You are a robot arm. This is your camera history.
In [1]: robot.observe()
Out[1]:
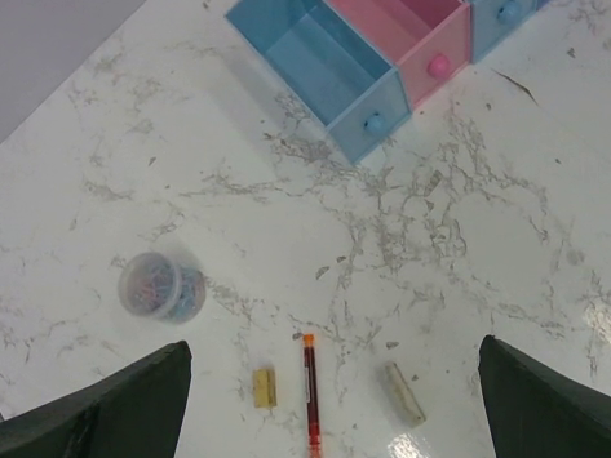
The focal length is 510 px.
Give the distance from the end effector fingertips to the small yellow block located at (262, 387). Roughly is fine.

around 12 in

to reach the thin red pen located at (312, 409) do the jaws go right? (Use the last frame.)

no

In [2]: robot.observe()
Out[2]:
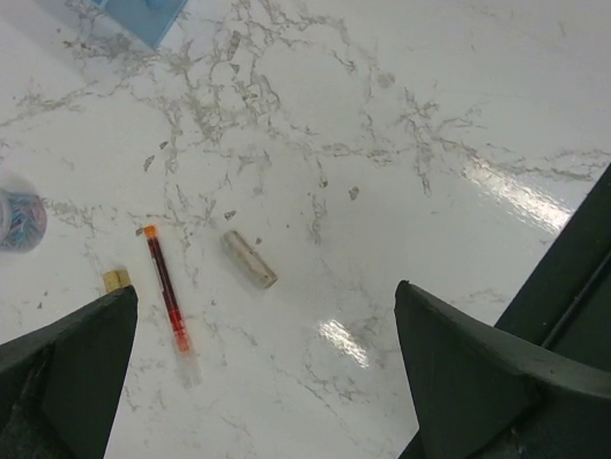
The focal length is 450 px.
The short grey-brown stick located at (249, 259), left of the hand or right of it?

left

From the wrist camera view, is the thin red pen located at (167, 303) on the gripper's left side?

yes

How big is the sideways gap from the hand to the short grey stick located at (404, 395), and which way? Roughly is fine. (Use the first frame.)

right by 2 in

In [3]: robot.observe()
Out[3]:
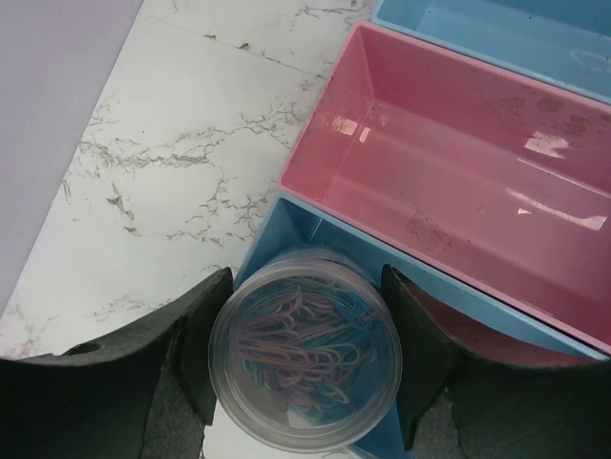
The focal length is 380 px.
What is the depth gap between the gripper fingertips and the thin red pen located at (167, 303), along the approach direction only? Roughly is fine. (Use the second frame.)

around 5 in

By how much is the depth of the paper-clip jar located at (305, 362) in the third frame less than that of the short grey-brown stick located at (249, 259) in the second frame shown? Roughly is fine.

9 in

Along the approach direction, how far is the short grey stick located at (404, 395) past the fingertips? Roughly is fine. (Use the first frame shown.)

around 4 in

